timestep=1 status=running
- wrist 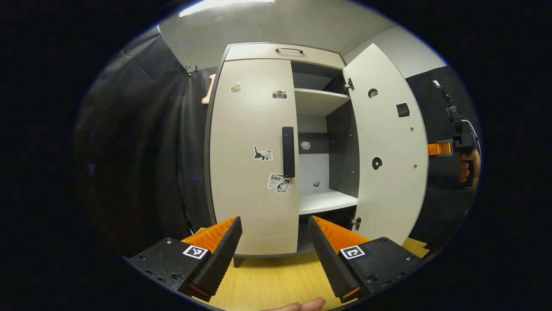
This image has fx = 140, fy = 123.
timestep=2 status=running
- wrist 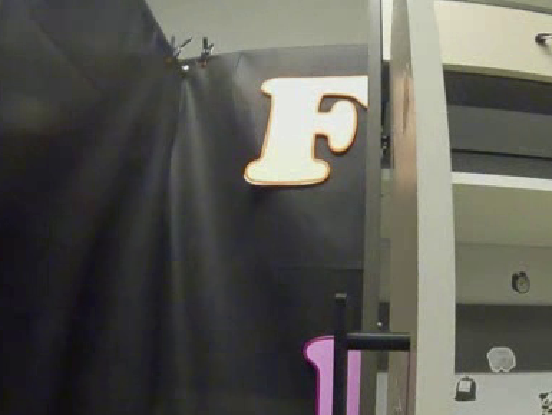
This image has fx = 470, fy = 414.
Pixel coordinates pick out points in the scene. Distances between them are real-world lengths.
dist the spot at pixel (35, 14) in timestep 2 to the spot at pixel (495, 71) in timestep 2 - 57.4 centimetres
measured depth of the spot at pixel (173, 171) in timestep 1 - 67.1 centimetres
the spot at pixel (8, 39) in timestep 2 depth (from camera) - 45.1 centimetres
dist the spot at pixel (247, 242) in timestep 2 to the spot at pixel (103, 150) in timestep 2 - 34.1 centimetres
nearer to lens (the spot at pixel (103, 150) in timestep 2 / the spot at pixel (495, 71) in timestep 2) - The spot at pixel (495, 71) in timestep 2
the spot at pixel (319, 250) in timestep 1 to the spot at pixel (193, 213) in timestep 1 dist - 93.5 centimetres
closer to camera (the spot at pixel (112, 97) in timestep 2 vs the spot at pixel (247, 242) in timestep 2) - The spot at pixel (112, 97) in timestep 2
